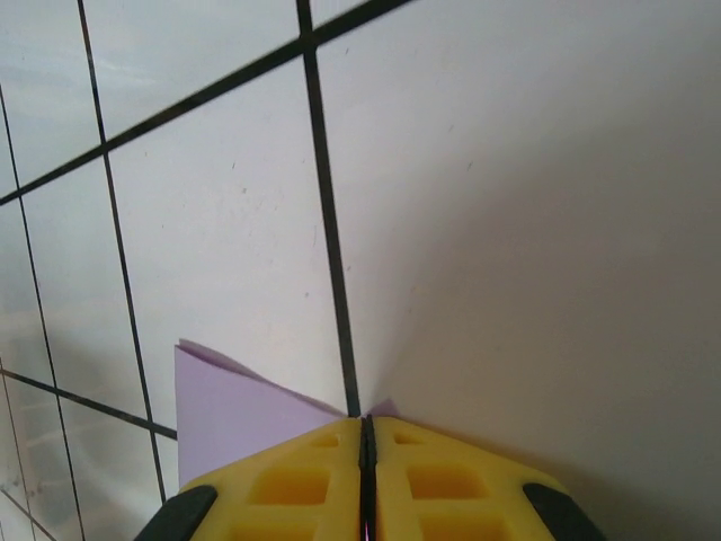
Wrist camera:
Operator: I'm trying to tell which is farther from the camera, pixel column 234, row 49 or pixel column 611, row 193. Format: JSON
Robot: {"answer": "pixel column 234, row 49"}
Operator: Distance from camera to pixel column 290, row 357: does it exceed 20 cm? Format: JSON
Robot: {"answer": false}
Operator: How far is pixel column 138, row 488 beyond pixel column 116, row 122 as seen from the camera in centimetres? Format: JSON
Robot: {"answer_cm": 3.3}
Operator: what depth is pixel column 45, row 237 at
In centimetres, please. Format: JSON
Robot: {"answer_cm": 20.1}
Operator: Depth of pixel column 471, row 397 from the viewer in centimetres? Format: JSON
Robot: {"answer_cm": 7.9}
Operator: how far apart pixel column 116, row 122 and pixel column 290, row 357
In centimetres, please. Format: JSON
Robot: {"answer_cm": 10.1}
